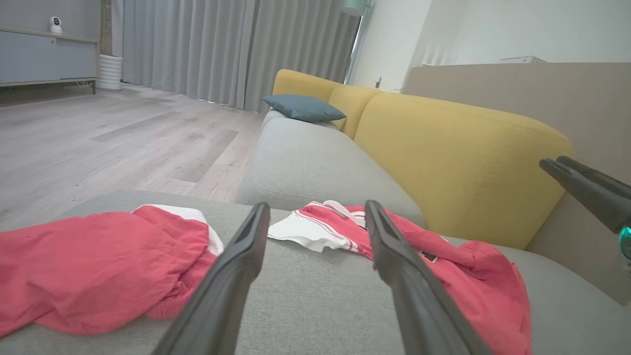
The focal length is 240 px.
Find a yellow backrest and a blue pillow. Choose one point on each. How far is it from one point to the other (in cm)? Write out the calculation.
Yellow backrest: at (468, 157), depth ≈ 67.3 cm
Blue pillow: at (303, 108), depth ≈ 165.6 cm
Offset across the image ≈ 69.6 cm
Depth offset = 165.6 - 67.3 = 98.3 cm
Distance = √(offset across the image² + depth offset²) = √(69.6² + 98.3²) = 120.4 cm
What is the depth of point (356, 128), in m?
1.694
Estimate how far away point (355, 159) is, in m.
0.999
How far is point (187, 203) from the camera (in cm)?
42.4
